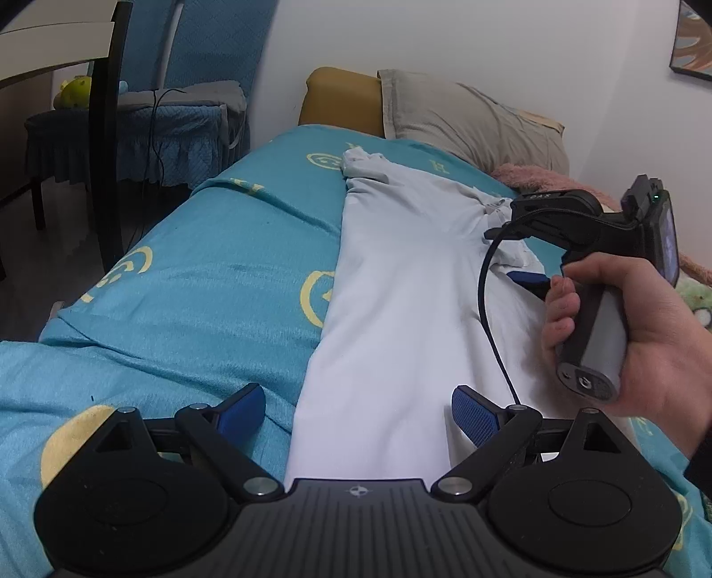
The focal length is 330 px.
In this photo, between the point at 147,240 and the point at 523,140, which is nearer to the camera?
the point at 147,240

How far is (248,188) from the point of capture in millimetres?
345

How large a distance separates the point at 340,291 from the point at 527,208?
0.172 metres

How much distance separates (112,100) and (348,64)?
0.784 metres

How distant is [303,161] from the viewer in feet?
1.571

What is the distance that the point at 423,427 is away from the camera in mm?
146

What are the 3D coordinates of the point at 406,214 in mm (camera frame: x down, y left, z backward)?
(-106, -52, -358)

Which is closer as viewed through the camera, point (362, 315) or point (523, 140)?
point (362, 315)

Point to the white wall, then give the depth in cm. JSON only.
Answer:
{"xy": [490, 54], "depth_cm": 83.2}

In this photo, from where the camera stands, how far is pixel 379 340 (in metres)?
0.183

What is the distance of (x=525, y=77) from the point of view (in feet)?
2.851

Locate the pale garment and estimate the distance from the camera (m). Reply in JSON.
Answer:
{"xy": [401, 289], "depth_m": 0.235}

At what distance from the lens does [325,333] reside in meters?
0.181

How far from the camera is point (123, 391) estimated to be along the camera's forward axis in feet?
0.417

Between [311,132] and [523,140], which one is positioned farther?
[523,140]

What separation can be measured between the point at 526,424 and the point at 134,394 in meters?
0.163

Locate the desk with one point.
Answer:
(54, 45)

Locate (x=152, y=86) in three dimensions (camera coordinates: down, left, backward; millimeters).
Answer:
(-823, 768, -829)

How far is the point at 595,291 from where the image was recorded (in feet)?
0.540

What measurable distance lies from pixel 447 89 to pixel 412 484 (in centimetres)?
105.6
